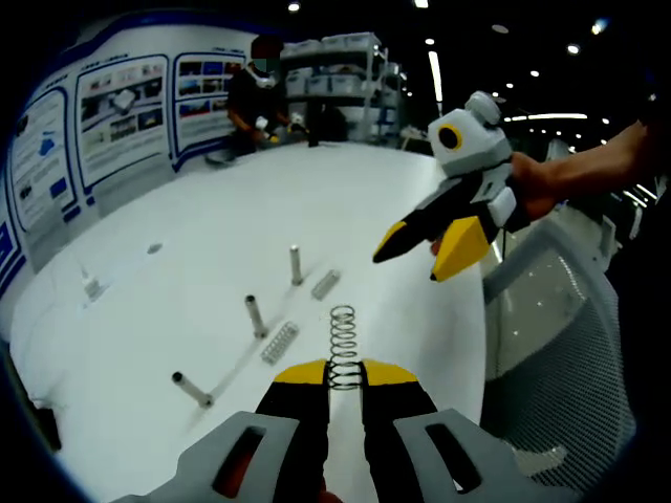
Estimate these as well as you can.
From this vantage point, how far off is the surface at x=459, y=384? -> The surface at x=459, y=384 sits about 18.3 cm away.
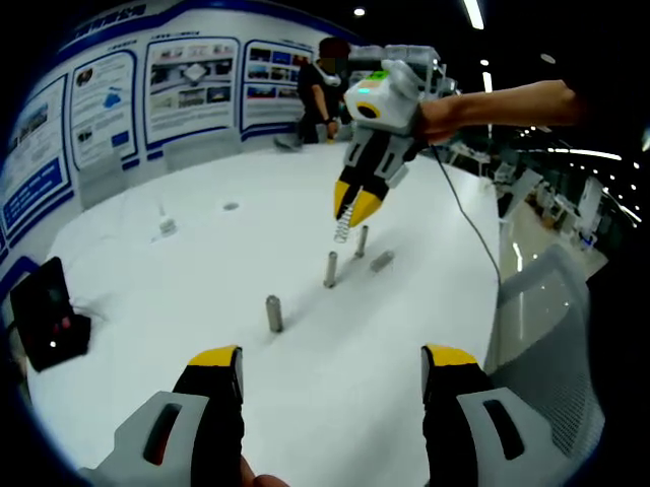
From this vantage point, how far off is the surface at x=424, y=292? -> The surface at x=424, y=292 sits about 31.5 cm away.
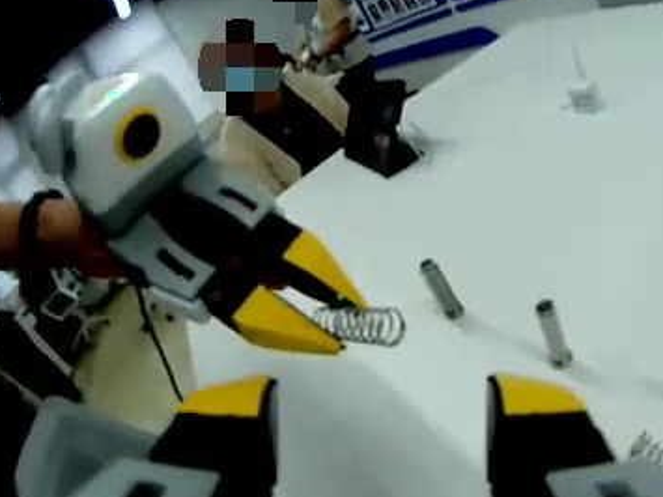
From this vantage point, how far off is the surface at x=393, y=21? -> The surface at x=393, y=21 sits about 306.6 cm away.
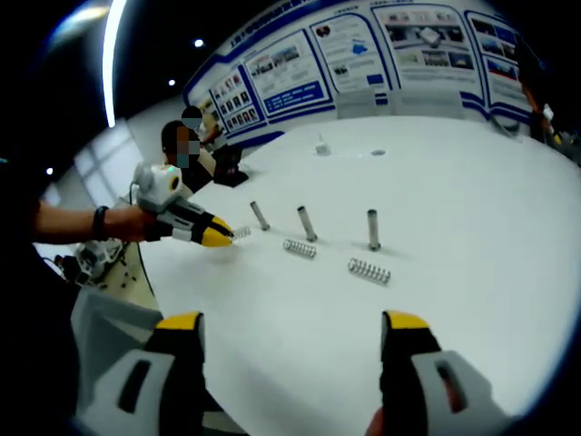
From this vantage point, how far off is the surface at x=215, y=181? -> The surface at x=215, y=181 sits about 73.2 cm away.
